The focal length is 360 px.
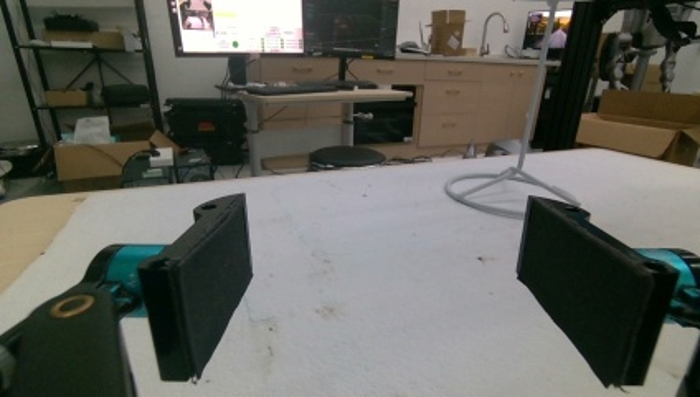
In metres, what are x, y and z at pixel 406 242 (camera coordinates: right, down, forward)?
(0.047, 0.036, 0.298)

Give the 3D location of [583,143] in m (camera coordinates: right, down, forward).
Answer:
(0.990, -0.236, 1.511)

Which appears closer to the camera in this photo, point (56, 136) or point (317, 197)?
point (317, 197)

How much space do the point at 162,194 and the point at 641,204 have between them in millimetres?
528

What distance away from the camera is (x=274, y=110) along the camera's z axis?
8.076 feet

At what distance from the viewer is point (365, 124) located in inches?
93.85

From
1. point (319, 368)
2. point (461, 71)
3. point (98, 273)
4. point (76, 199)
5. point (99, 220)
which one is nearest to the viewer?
point (98, 273)

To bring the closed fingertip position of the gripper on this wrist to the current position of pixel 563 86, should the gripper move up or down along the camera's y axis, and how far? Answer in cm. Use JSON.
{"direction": "up", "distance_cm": 38.1}

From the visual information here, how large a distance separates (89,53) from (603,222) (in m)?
3.26

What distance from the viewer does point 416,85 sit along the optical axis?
235.4 centimetres

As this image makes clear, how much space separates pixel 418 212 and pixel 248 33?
1516 millimetres

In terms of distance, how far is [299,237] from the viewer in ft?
0.99

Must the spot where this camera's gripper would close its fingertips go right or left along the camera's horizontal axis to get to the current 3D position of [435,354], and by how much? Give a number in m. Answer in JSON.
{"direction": "right", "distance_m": 0.034}

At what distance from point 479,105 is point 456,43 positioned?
484 mm

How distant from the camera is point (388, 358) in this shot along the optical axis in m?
0.18

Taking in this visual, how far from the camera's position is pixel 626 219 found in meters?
0.35

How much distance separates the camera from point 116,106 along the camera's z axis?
2476 millimetres

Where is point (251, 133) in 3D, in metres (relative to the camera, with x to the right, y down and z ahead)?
(-0.493, -0.328, 1.795)

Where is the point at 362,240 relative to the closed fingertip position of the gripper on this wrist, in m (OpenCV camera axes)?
(0.000, 0.027, 0.185)

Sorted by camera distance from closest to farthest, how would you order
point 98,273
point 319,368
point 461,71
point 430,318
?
point 98,273
point 319,368
point 430,318
point 461,71

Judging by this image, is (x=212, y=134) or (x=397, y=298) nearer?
(x=397, y=298)

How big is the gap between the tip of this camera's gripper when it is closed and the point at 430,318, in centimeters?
12.1

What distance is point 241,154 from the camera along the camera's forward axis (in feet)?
8.06

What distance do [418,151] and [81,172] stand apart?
2051 millimetres

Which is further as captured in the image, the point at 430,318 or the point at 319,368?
the point at 430,318

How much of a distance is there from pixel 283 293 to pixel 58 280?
0.15 meters

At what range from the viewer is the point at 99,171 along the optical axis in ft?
6.45
